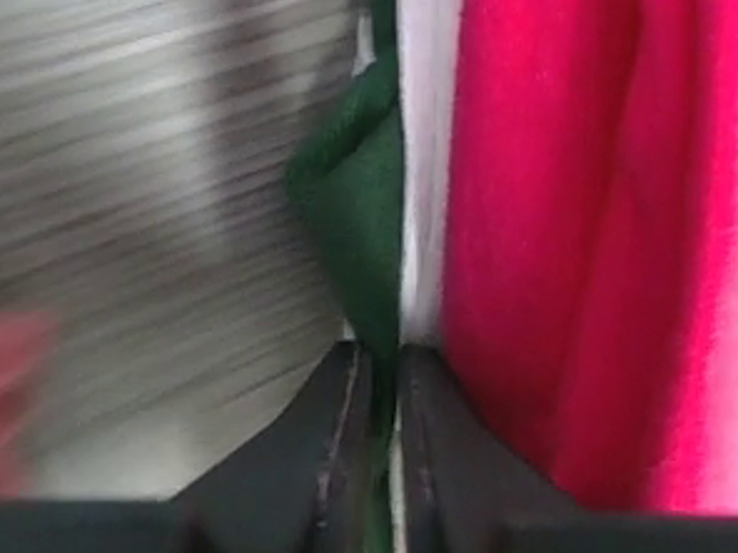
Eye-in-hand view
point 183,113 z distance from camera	131 millimetres
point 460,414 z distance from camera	112 millimetres
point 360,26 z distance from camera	138 millimetres
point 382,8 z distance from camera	137 millimetres
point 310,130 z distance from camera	141 millimetres
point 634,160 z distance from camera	119 millimetres
